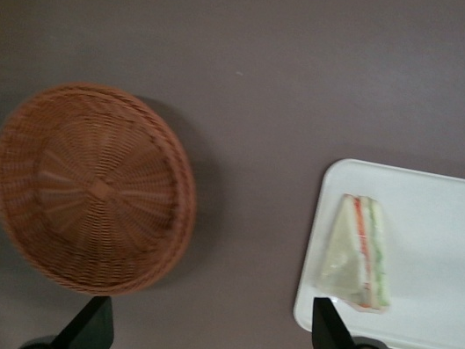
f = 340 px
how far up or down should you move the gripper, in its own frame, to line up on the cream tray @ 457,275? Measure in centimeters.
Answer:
The gripper should go 11.6 cm down.
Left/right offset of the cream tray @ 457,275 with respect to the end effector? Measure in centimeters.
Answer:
Roughly 31.8 cm to the right.
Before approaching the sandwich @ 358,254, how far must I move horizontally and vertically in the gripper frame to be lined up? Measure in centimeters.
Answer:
It's 18.0 cm to the right and 8.9 cm down in the gripper's frame.
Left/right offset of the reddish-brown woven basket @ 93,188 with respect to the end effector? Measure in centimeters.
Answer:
Roughly 20.2 cm to the left.
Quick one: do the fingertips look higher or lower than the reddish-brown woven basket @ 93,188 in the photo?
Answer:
In the photo, the fingertips appear lower than the reddish-brown woven basket @ 93,188.
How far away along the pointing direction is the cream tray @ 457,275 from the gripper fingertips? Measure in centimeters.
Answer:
Close to 29.4 cm.
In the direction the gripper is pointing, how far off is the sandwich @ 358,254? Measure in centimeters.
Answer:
30.7 cm more.
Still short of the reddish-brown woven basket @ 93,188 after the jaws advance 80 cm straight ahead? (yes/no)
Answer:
no
